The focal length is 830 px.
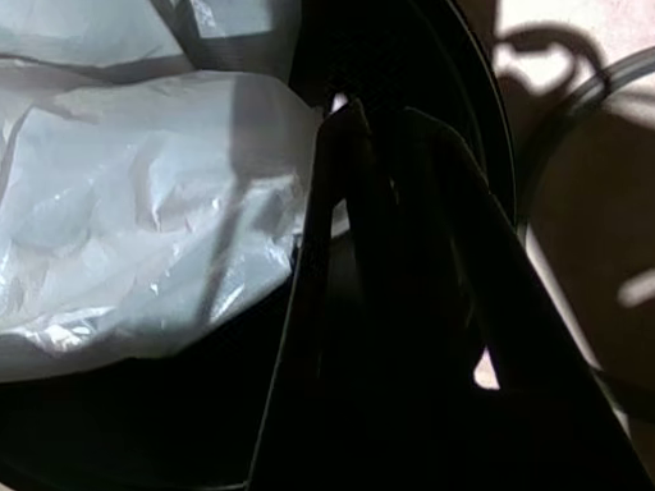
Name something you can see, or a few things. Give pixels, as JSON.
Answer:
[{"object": "bin", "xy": [389, 22]}]

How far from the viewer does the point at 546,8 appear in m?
0.504

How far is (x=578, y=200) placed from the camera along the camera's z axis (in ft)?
1.758

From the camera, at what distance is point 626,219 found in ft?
1.760

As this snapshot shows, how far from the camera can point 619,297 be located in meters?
0.551

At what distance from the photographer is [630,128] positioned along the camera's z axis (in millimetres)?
520

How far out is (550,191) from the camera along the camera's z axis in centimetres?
53.6

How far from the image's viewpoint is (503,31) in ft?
1.674
